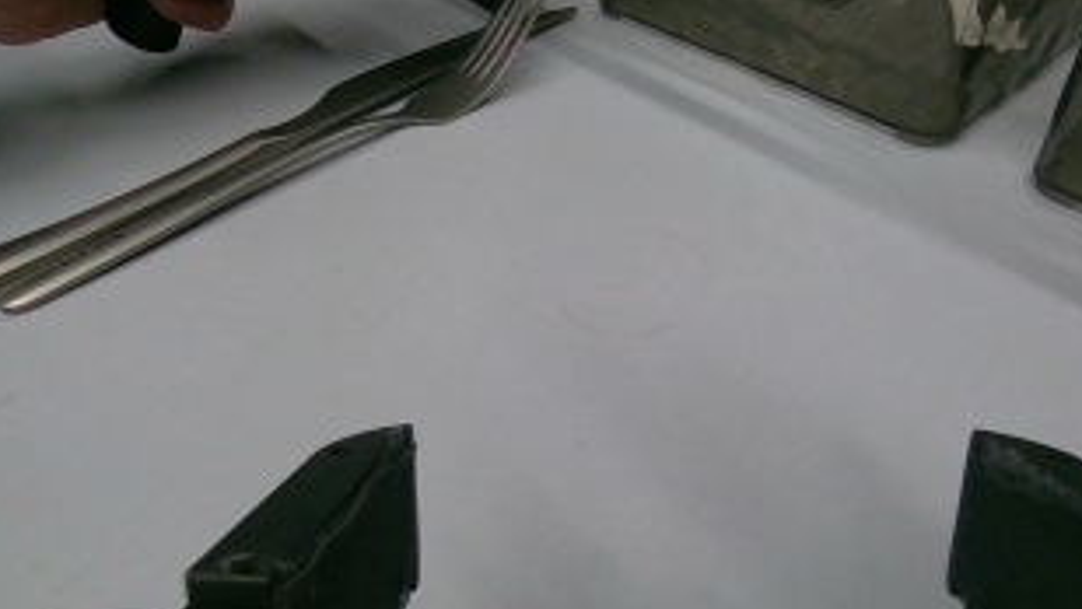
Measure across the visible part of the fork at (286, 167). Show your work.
Real span ≈ 18.4 cm
Endpoints: (29, 311), (527, 33)
Span in the image = sqrt((527 - 29)^2 + (311 - 33)^2) = 570 px
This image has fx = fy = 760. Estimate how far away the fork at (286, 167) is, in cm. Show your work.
Distance from the camera = focal length * real span / span in the image = 760 * 18.4 / 570 = 24.5 cm
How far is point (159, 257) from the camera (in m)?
0.22
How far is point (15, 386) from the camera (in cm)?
19.5
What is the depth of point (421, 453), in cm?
16.9
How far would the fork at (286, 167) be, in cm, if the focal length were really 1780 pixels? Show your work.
Distance from the camera = focal length * real span / span in the image = 1780 * 18.4 / 570 = 57.5 cm
